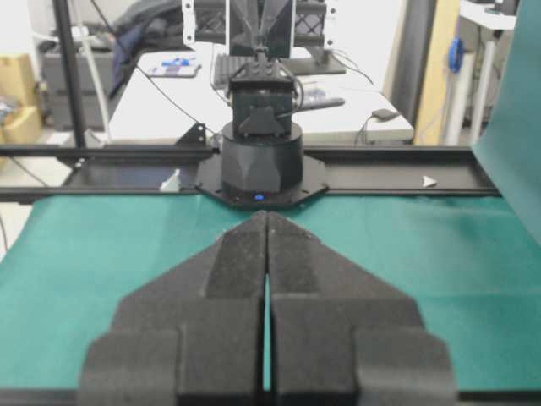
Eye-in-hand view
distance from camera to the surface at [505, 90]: 0.743 m.
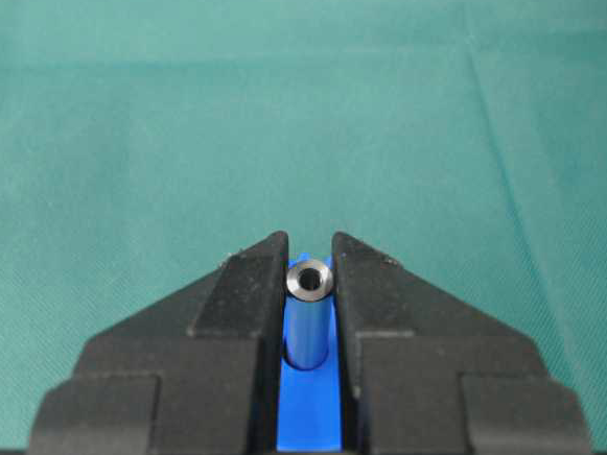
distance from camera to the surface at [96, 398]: 0.080 m.
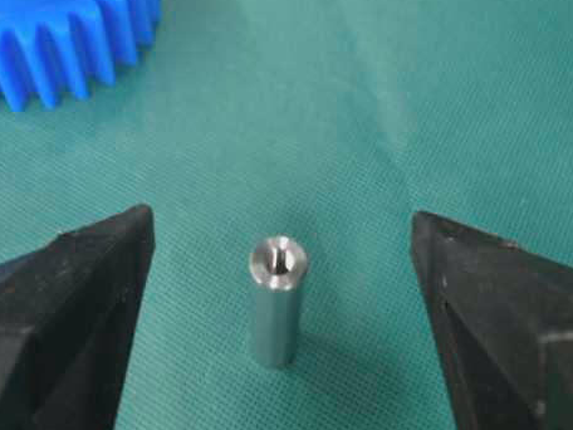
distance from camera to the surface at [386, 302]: 0.213 m.
